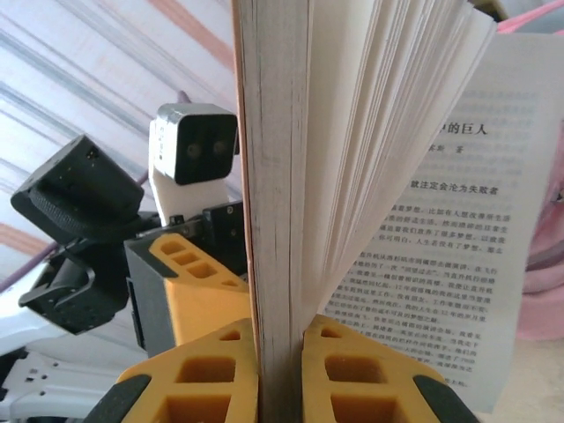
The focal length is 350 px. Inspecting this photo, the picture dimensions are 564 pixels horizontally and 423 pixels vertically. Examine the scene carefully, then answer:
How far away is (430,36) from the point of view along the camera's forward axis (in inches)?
3.17

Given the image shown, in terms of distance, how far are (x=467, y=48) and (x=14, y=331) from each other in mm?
356

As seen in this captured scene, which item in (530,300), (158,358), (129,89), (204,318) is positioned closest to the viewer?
(158,358)

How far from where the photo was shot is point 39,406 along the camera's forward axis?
390 mm

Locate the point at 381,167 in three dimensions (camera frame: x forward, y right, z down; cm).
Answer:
(8.8, 2.5, -1.1)

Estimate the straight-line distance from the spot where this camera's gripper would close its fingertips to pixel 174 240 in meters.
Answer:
0.08

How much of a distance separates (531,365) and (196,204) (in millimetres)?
335

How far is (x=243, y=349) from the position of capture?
73 millimetres

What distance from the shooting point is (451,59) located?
0.09 meters

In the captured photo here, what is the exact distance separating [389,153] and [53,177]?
7.39 inches

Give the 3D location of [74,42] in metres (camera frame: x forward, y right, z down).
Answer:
(0.612, -0.376, -0.301)

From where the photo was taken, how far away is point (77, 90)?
63.1 centimetres

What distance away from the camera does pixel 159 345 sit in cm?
14.0

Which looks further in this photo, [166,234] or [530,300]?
[530,300]

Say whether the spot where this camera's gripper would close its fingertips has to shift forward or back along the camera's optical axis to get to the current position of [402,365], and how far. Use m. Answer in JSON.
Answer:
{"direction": "back", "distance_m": 0.026}

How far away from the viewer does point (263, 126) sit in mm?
60

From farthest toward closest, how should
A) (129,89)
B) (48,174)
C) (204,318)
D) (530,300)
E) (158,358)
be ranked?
1. (129,89)
2. (530,300)
3. (48,174)
4. (204,318)
5. (158,358)

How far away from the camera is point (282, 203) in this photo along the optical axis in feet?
0.22

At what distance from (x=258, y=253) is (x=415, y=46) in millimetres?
60

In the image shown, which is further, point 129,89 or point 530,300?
point 129,89

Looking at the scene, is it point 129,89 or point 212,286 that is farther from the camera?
point 129,89

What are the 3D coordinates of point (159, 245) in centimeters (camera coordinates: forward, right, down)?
(15.0, -5.4, 1.5)

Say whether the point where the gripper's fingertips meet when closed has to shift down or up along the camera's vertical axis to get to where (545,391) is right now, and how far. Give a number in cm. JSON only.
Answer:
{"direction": "down", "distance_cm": 12.2}

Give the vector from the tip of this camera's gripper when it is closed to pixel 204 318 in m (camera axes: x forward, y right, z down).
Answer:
(0.033, -0.030, 0.004)

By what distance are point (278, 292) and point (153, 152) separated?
0.14 m

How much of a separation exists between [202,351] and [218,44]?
27.79 inches

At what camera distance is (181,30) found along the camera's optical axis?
0.65 meters
